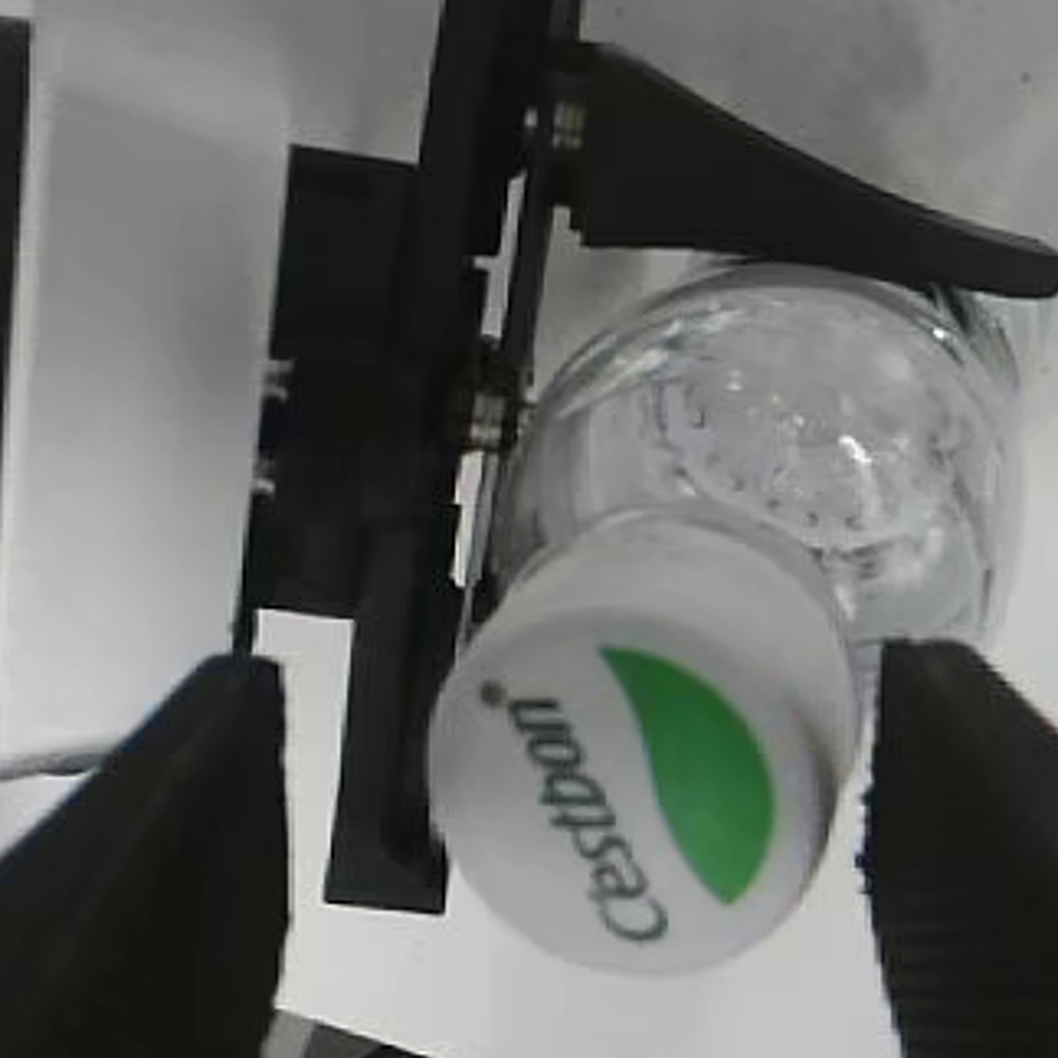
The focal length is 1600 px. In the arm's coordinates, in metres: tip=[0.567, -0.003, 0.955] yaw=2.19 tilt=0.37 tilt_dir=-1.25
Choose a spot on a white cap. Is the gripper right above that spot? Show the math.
White cap: at (643, 735)
Going straight down, the gripper lands at: (617, 715)
Error right in the image ≈ 0.002 m
Error up in the image ≈ -0.002 m
Image right, in the arm's axes = (cos(yaw), sin(yaw)) = (cos(2.19), sin(2.19)) = (-0.580, 0.814)
Image up, in the arm's axes = (-sin(yaw), cos(yaw)) = (-0.814, -0.580)
Move = error right · image right + error up · image up = 0.002 · (-0.580, 0.814) + (-0.002) · (-0.814, -0.580) = (0.000, 0.003) m
New position = tip + move = (0.567, -0.003) + (0.000, 0.003) = (0.567, 0.000) m
Distance to move = √(0.000² + 0.003²) = 0.003 m
Lined up (within 0.02 m)? 0.003 < 0.02, so yes
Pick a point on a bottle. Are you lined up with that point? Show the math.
Bottle: at (761, 489)
Going straight down, the gripper lands at: (617, 715)
Error right in the image ≈ -0.002 m
Error up in the image ≈ -0.003 m
Image right, in the arm's axes = (cos(yaw), sin(yaw)) = (cos(2.19), sin(2.19)) = (-0.580, 0.814)
Image up, in the arm's axes = (-sin(yaw), cos(yaw)) = (-0.814, -0.580)
Move = error right · image right + error up · image up = -0.002 · (-0.580, 0.814) + (-0.003) · (-0.814, -0.580) = (0.004, 0.000) m
New position = tip + move = (0.567, -0.003) + (0.004, 0.000) = (0.571, -0.003) m
Distance to move = √(0.004² + 0.000²) = 0.004 m
Lined up (within 0.02 m)? 0.004 < 0.02, so yes
